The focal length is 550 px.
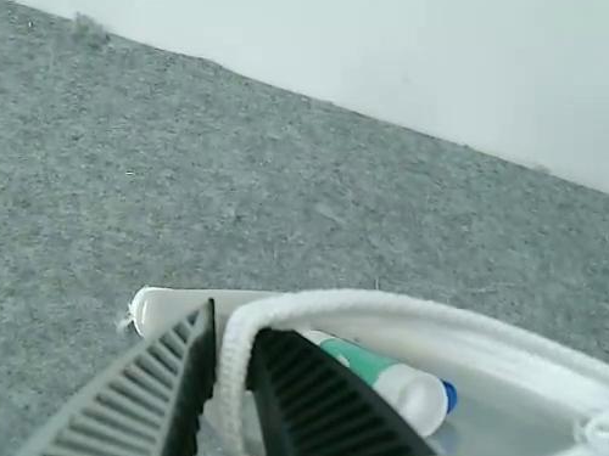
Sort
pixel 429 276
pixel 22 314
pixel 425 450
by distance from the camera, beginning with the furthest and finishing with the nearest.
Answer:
pixel 429 276, pixel 22 314, pixel 425 450

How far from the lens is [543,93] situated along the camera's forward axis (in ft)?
1.333

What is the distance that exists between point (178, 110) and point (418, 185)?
177 millimetres

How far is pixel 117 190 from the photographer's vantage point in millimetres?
330

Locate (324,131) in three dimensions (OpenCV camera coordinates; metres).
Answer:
(0.015, -0.070, 0.405)

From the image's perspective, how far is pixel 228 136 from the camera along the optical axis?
0.379 metres

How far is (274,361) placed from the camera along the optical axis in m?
0.112

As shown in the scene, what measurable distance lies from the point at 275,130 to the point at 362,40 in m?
0.087

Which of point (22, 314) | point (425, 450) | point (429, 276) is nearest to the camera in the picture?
point (425, 450)

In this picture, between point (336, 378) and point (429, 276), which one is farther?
point (429, 276)

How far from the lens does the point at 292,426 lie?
0.095 m

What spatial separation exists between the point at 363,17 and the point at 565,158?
19.0cm

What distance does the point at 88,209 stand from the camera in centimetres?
31.7

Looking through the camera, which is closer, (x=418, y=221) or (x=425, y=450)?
(x=425, y=450)

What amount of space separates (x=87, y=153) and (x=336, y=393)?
0.291 meters

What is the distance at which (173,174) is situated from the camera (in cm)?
34.8

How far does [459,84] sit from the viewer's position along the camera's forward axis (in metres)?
0.408

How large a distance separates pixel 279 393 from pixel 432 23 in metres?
0.339

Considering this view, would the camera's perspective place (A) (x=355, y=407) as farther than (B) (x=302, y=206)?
No

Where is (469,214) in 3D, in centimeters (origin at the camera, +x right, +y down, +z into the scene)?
(11.4, -0.9, 38.8)

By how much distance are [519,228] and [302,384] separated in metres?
0.326

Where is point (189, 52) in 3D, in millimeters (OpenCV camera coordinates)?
(-86, -131, 411)

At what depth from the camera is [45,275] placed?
286 mm
